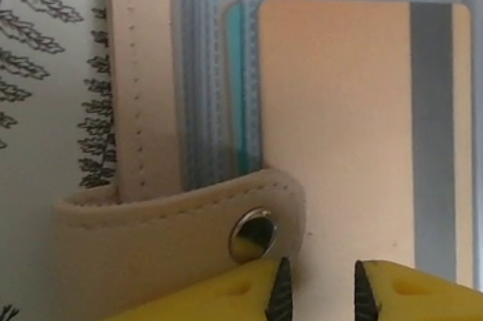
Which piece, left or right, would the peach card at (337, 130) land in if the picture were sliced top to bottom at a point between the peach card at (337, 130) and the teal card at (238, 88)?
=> Right
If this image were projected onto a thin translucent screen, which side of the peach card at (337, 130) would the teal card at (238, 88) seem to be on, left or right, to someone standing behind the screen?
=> Right
